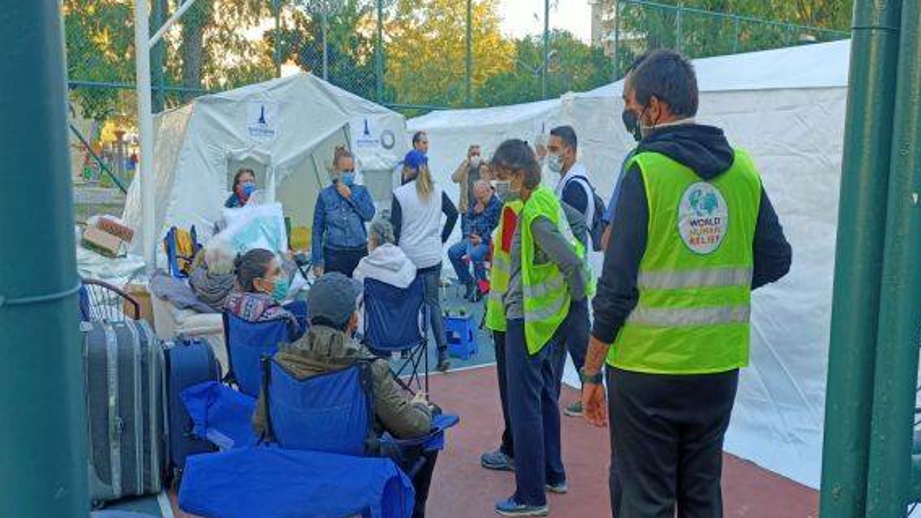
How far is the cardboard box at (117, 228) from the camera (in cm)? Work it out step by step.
Edge pixels: (97, 218), (133, 237)
Actual size ~ 41.3 cm
Apparent size = sqrt((133 - 97)**2 + (237 - 218)**2) = 41 px
Focal length ~ 910 px
Depth = focal length * actual size / apparent size = 910 * 41.3 / 41 = 916.7 cm
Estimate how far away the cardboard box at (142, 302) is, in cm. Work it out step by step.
Edge pixels: (144, 284), (150, 324)
Actual size ~ 32.9 cm
Apparent size = sqrt((150 - 144)**2 + (324 - 284)**2) = 40 px
Depth = focal length * actual size / apparent size = 910 * 32.9 / 40 = 748.5 cm
